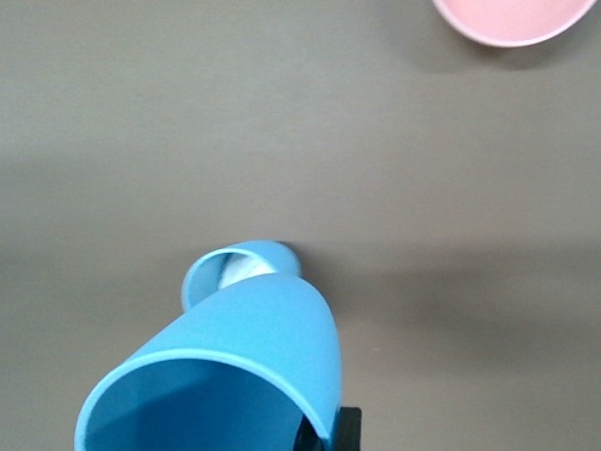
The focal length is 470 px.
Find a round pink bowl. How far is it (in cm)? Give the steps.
Pixel: (502, 9)
Endpoints: (437, 9), (588, 9)
Span in pixels = 588 - 437 = 151 px
Real span: about 10.7 cm
Depth = focal length * real span / span in pixels = 470 * 10.7 / 151 = 33.3 cm
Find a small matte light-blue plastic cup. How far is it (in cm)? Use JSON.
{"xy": [215, 396], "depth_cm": 20.6}
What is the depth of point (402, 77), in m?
0.403
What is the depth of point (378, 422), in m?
0.480
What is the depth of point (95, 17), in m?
0.410
